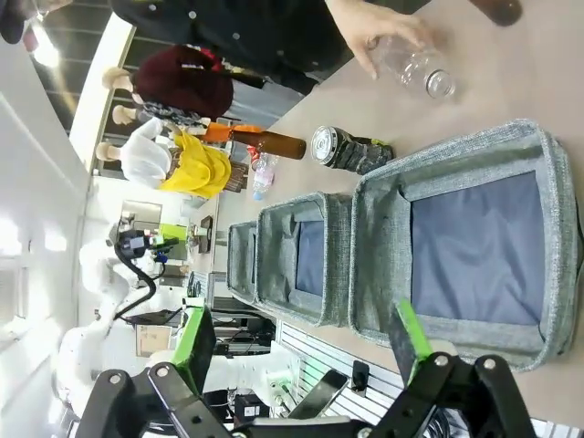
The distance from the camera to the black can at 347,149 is 0.46 metres.
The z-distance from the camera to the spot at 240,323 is 2.55 metres.
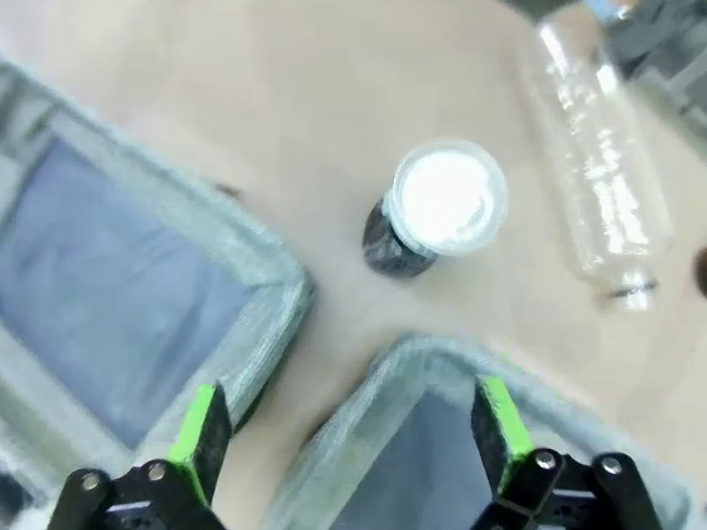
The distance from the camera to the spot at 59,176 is 0.31 metres.
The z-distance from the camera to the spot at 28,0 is 0.35 metres.
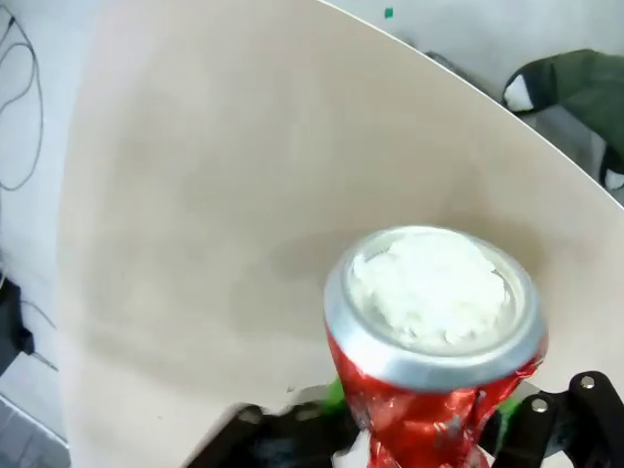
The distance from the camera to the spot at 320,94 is 0.11 metres.
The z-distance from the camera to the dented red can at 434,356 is 0.08 metres.
